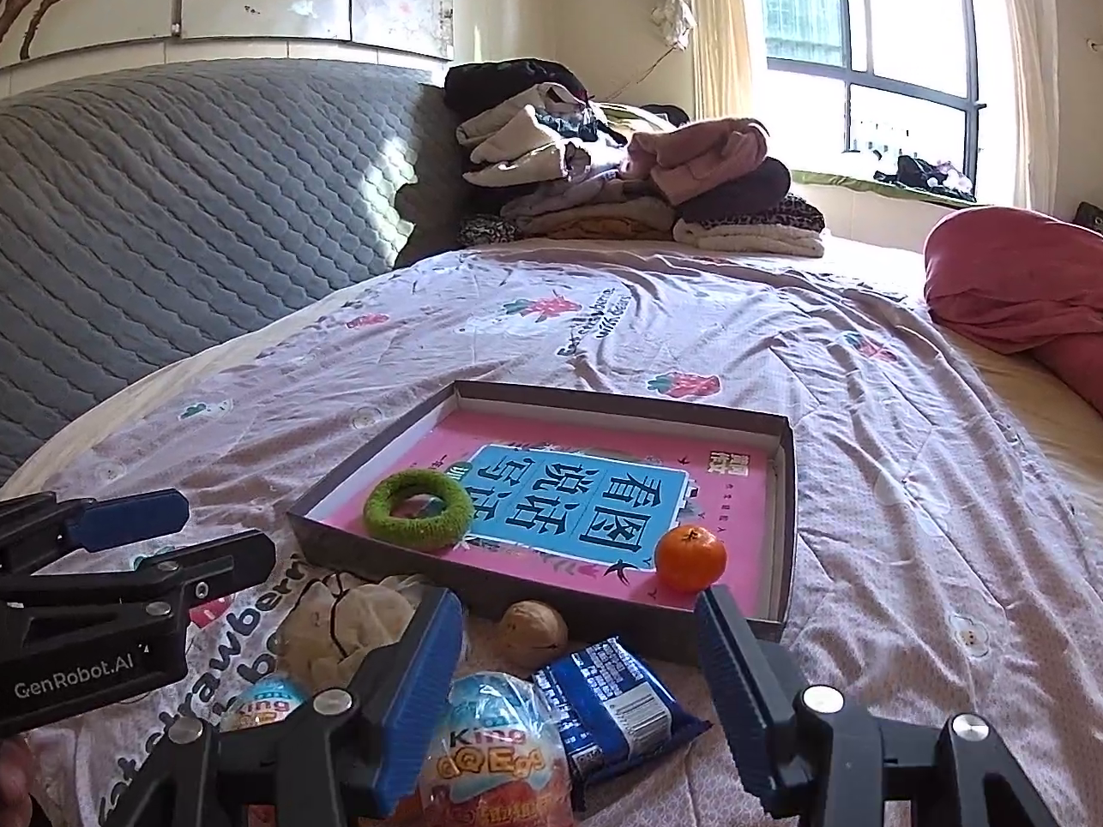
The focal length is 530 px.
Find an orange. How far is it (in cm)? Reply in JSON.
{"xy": [690, 558], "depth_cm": 26.3}
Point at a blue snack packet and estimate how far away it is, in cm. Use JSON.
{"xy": [622, 708], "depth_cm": 19.4}
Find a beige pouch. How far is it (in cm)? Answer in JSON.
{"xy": [339, 622], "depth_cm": 20.9}
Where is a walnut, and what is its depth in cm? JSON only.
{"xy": [533, 626], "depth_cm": 23.0}
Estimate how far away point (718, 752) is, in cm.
19.4
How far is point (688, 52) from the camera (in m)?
2.033
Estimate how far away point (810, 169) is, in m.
2.349
